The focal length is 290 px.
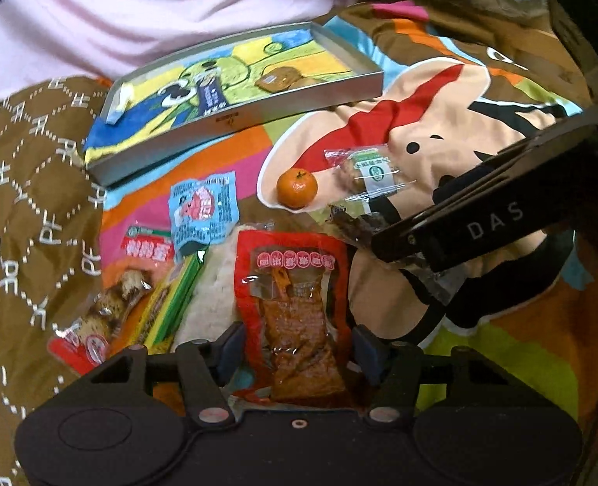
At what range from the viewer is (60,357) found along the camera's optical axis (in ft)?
0.480

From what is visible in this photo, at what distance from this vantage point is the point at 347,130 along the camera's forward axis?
302 millimetres

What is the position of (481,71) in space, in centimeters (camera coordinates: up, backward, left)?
(22.3, -26.9, -23.1)

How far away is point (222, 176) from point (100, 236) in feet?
0.456

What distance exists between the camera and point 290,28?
412 millimetres

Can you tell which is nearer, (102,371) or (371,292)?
(102,371)

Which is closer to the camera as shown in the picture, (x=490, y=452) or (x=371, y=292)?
(x=490, y=452)

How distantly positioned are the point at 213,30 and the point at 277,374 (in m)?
0.549

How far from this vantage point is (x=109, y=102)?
0.335 metres

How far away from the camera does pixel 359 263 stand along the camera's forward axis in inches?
7.82

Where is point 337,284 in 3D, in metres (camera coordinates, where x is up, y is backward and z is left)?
(-0.026, -0.185, -0.025)

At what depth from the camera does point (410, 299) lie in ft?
0.554

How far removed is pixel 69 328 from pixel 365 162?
0.934 ft

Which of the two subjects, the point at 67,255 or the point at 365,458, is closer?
the point at 365,458

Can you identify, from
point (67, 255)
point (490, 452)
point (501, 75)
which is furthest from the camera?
point (501, 75)

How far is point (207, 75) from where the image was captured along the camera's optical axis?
1.216 ft

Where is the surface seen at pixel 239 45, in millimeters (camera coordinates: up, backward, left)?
(343, -412, 103)

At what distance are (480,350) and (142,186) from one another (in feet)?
1.100

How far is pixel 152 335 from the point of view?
14.7 cm

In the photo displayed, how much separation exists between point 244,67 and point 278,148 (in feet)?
0.656

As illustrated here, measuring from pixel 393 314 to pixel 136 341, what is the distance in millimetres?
161

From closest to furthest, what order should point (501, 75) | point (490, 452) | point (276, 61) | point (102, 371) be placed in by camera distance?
point (490, 452) → point (102, 371) → point (501, 75) → point (276, 61)

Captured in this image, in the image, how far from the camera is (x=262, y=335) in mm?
146
